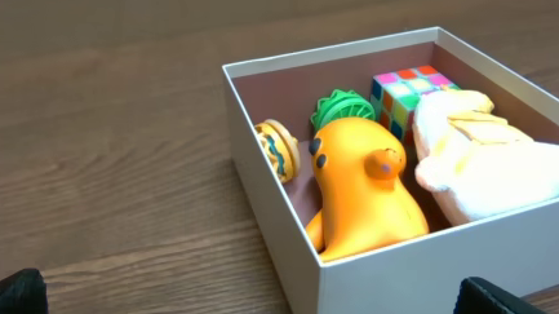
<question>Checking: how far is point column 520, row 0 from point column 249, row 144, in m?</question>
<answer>Somewhere around 0.576 m.</answer>
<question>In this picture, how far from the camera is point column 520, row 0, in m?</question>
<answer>Roughly 0.637 m.</answer>
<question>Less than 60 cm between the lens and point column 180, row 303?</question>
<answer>yep</answer>
